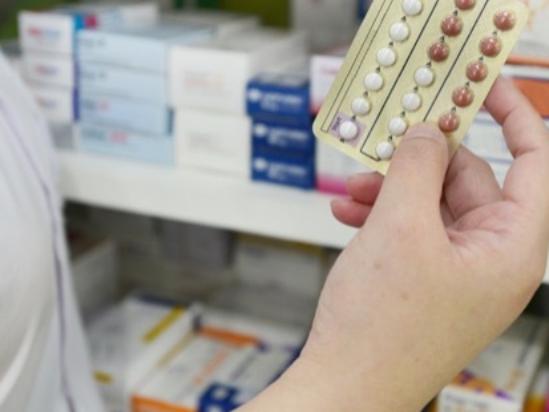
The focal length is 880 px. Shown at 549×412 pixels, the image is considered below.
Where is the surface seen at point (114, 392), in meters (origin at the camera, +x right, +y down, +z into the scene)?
(-0.19, 0.22, 1.06)

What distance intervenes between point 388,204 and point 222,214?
0.50m

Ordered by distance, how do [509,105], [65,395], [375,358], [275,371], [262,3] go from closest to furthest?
[375,358]
[509,105]
[65,395]
[275,371]
[262,3]

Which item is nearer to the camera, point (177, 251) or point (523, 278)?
point (523, 278)

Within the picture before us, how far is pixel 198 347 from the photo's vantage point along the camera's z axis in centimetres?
114

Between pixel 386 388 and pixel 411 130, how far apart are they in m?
0.16

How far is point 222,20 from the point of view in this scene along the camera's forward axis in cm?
110

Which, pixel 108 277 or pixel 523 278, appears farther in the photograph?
pixel 108 277

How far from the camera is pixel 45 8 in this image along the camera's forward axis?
1.17 meters

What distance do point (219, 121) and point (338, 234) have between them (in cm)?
19

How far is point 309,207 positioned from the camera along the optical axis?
2.98ft

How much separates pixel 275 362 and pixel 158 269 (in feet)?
1.02

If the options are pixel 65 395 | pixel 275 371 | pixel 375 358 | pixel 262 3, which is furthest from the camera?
pixel 262 3

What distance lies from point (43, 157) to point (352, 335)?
0.48 metres

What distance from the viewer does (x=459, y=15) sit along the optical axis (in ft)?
1.86

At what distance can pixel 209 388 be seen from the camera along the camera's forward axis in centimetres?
105

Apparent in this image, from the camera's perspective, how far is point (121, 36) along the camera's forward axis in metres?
0.99

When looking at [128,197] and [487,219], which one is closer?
[487,219]

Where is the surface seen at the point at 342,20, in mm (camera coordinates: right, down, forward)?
(86, -235, 1101)

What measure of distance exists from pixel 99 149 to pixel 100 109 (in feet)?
0.16

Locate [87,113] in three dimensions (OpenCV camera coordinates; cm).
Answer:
(-22, -11, 103)

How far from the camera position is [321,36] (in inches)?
44.0

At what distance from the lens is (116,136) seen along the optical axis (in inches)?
40.5
